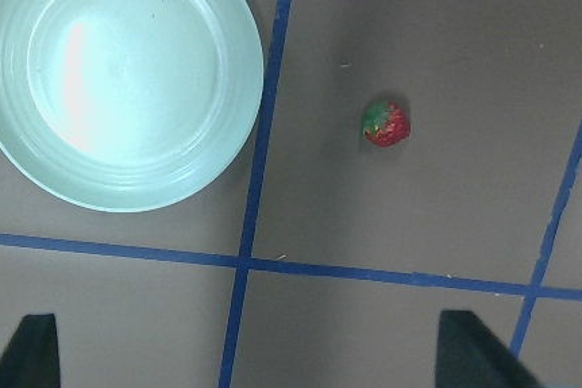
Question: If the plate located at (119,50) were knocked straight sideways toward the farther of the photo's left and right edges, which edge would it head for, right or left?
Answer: right

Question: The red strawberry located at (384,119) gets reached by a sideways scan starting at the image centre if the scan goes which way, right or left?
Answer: right

